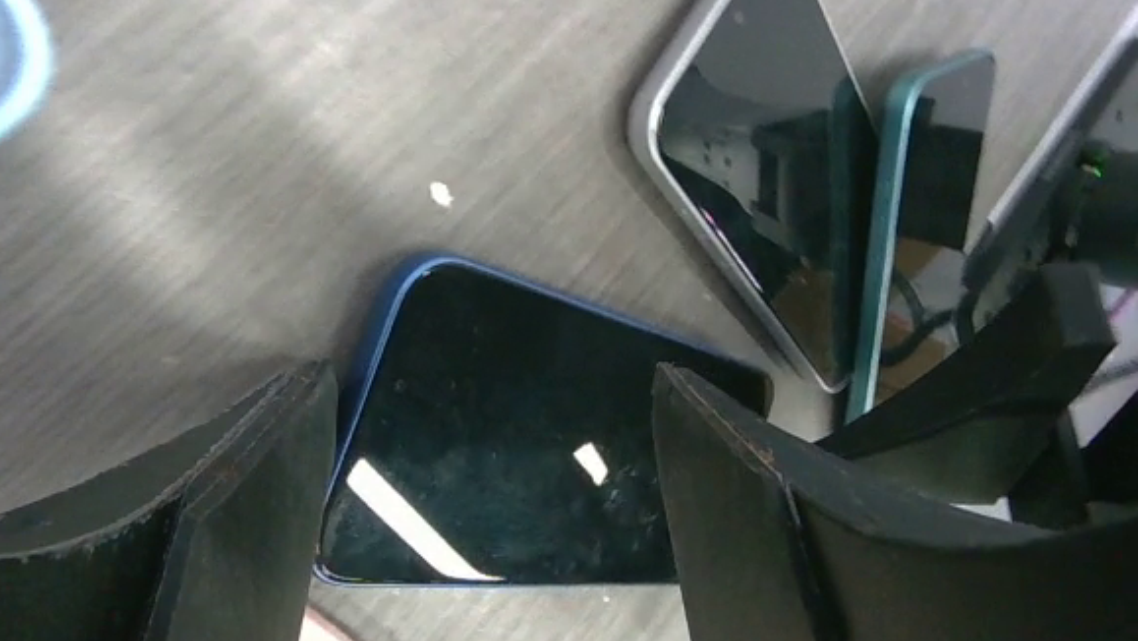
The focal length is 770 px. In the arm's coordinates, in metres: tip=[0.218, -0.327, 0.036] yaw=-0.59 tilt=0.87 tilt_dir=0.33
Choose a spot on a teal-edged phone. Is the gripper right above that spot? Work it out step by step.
Teal-edged phone: at (912, 191)
Spot straight below the gripper: (446, 355)
Error right in the picture ≈ 0.173 m
Error up in the picture ≈ 0.026 m
Picture right, in the arm's axes = (cos(yaw), sin(yaw)) = (cos(-0.59), sin(-0.59)) = (0.831, -0.556)
Picture up, in the arm's axes = (-sin(yaw), cos(yaw)) = (0.556, 0.831)
Move = error right * picture right + error up * picture up = 0.173 * (0.831, -0.556) + 0.026 * (0.556, 0.831) = (0.158, -0.075) m
New position = tip + move = (0.218, -0.327) + (0.158, -0.075) = (0.376, -0.402) m
Distance to move = sqrt(0.158^2 + (-0.075)^2) = 0.175 m
Lined up (within 0.02 m)? 0.175 >= 0.02, so no
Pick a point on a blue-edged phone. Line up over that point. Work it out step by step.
Blue-edged phone: at (529, 457)
Spot straight below the gripper: (446, 355)
Error right in the picture ≈ 0.024 m
Error up in the picture ≈ -0.030 m
Picture right, in the arm's axes = (cos(yaw), sin(yaw)) = (cos(-0.59), sin(-0.59)) = (0.831, -0.556)
Picture up, in the arm's axes = (-sin(yaw), cos(yaw)) = (0.556, 0.831)
Move = error right * picture right + error up * picture up = 0.024 * (0.831, -0.556) + (-0.030) * (0.556, 0.831) = (0.003, -0.038) m
New position = tip + move = (0.218, -0.327) + (0.003, -0.038) = (0.221, -0.365) m
Distance to move = sqrt(0.003^2 + (-0.038)^2) = 0.038 m
Lined up to begin with (within 0.02 m)? 0.038 >= 0.02, so no
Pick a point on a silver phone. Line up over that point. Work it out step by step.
Silver phone: at (757, 144)
Spot straight below the gripper: (446, 355)
Error right in the picture ≈ 0.096 m
Error up in the picture ≈ 0.042 m
Picture right, in the arm's axes = (cos(yaw), sin(yaw)) = (cos(-0.59), sin(-0.59)) = (0.831, -0.556)
Picture up, in the arm's axes = (-sin(yaw), cos(yaw)) = (0.556, 0.831)
Move = error right * picture right + error up * picture up = 0.096 * (0.831, -0.556) + 0.042 * (0.556, 0.831) = (0.103, -0.018) m
New position = tip + move = (0.218, -0.327) + (0.103, -0.018) = (0.321, -0.345) m
Distance to move = sqrt(0.103^2 + (-0.018)^2) = 0.105 m
Lined up to begin with (within 0.02 m)? 0.105 >= 0.02, so no
